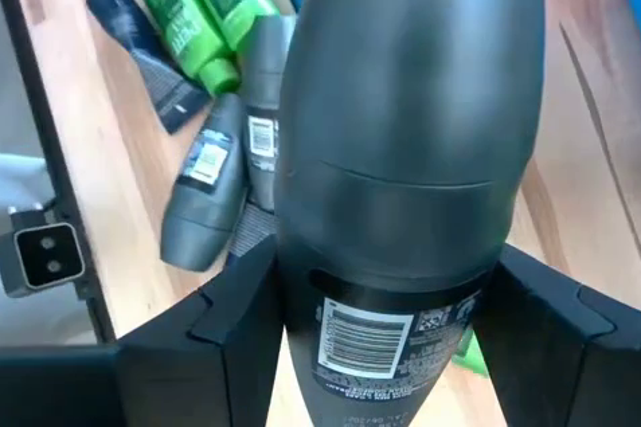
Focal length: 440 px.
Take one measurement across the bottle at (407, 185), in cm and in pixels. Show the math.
Actual size ≈ 4.1 cm
Opposite edges: (276, 176), (516, 193)
Size in pixels = √((516 − 276)² + (193 − 176)²) = 241 px
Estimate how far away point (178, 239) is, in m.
0.268
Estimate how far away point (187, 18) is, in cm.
27.4
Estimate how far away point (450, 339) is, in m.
0.085
